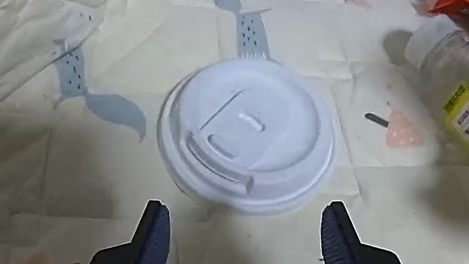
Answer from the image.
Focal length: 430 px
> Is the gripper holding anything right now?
No, the black gripper fingers are open and there is nothing between their tips.
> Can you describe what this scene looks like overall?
A white disposable-cup style lid lies on a pale quilted cloth printed with blue-grey and pinkish shapes. Part of a clear container with a white cap and a yellow label is visible at the right edge, and a bit of something orange-red shows in the top right corner. Two black gripper fingers reach in from the bottom of the view.
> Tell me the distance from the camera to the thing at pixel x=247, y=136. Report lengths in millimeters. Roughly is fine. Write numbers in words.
two hundred four millimetres
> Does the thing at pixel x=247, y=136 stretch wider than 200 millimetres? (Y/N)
N
